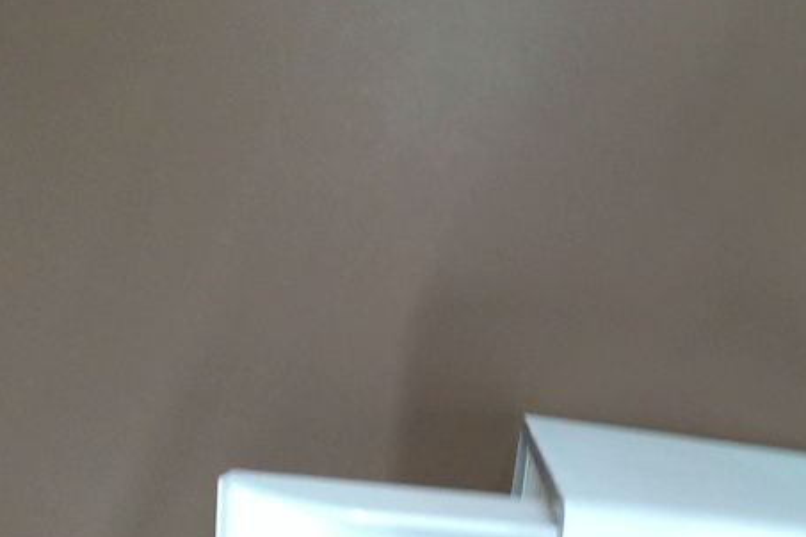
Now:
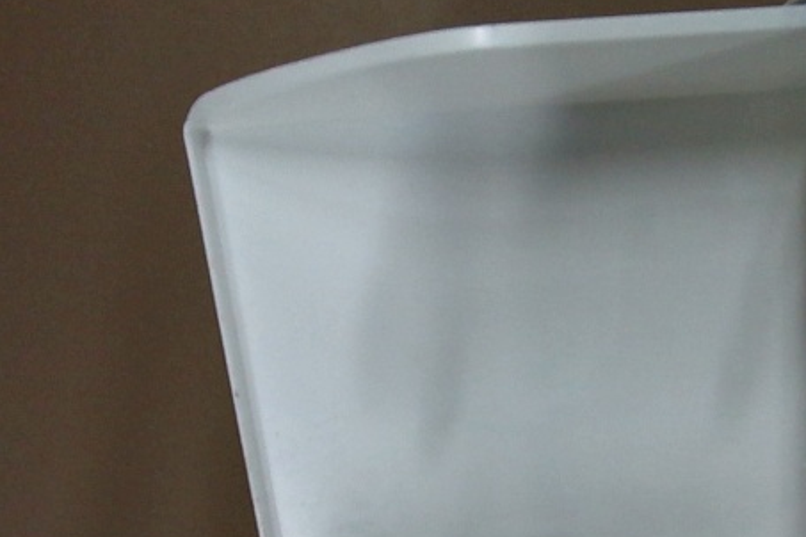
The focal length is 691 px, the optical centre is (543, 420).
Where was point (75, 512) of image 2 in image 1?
out of view
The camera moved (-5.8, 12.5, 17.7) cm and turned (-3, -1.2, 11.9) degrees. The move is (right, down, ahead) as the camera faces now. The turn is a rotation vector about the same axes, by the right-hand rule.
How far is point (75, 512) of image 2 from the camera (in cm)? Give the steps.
Same point in image 1: out of view, so can't triangulate
Estimated depth ≈ 42.9 cm
